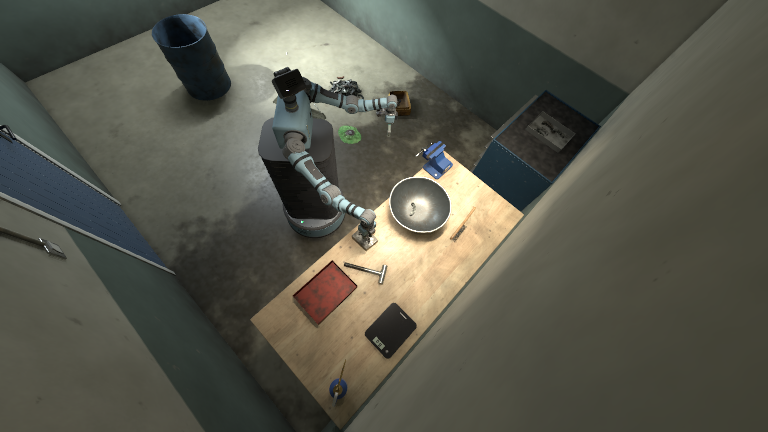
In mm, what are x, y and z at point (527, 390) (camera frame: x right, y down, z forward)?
(166, 202, 350)

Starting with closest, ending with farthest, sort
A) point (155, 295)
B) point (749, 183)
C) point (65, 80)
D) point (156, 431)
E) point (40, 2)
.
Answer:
1. point (749, 183)
2. point (156, 431)
3. point (155, 295)
4. point (40, 2)
5. point (65, 80)

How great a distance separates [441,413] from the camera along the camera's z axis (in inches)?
20.20

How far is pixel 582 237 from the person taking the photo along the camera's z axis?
60.8 centimetres

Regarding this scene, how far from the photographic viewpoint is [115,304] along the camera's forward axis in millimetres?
1342

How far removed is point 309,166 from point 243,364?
5.256 feet

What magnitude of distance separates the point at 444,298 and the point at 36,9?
4.369 m

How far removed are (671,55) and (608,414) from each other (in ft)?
8.439

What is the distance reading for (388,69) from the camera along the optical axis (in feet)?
11.651

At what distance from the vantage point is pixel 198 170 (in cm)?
279.1

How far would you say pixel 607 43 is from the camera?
6.972ft

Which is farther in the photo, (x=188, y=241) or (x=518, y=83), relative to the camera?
(x=518, y=83)

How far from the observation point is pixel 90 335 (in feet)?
3.464

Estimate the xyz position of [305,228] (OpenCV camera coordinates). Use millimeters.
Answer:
(-619, 99, 2386)

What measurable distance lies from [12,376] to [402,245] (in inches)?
55.24

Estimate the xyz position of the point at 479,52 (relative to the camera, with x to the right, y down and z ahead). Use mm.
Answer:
(901, -1543, 2856)

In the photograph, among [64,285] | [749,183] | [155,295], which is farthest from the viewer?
[155,295]

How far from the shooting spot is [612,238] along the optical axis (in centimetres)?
48.1

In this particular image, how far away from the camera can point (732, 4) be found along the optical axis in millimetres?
1374

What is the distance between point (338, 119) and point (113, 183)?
210.3 cm

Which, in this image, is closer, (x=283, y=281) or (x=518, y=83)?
(x=283, y=281)

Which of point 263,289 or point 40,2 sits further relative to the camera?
point 40,2

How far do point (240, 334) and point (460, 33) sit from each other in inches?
127.06
